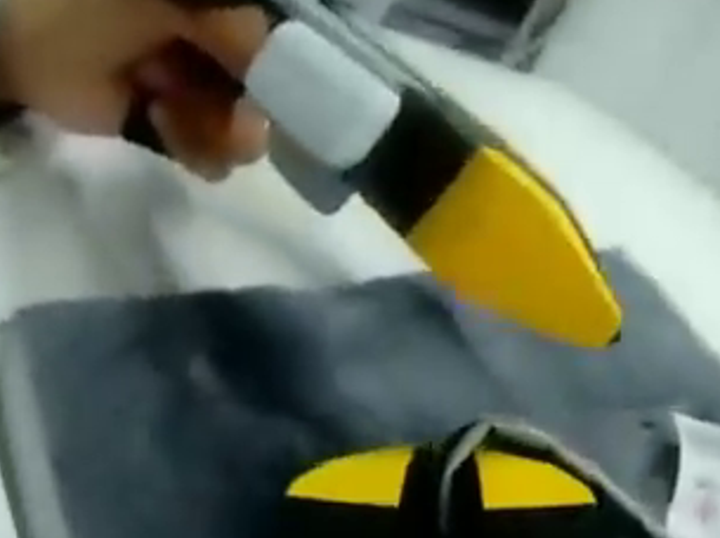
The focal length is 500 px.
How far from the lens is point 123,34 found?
127 millimetres

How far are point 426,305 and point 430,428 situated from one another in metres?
0.06

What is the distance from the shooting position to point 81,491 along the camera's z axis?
0.09 metres

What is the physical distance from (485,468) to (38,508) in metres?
0.10

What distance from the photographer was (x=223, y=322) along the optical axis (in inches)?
6.01

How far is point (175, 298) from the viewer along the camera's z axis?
151 millimetres

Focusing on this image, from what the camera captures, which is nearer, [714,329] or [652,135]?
[714,329]

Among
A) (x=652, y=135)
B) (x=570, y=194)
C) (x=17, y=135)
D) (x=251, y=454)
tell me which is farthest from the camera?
(x=652, y=135)

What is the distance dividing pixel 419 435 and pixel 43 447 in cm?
10.6

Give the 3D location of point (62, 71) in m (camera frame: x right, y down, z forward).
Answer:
(-0.102, -0.062, 0.137)

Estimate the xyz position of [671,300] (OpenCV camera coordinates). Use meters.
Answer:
(0.224, 0.028, 0.315)

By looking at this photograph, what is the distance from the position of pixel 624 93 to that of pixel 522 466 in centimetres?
267.2

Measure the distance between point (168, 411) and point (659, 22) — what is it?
8.944ft

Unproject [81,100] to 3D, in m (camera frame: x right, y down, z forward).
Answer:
(-0.096, -0.054, 0.145)

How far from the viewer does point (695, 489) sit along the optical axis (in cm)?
13.0

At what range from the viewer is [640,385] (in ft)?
0.68

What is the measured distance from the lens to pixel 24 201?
163 mm

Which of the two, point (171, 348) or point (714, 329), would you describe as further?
point (714, 329)

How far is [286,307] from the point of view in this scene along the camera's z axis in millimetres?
170

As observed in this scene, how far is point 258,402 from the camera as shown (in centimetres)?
13.6

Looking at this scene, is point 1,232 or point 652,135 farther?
point 652,135

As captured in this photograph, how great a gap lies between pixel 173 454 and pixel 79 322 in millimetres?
46

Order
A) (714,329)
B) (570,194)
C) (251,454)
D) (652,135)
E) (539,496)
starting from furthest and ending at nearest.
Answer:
1. (652,135)
2. (570,194)
3. (714,329)
4. (251,454)
5. (539,496)
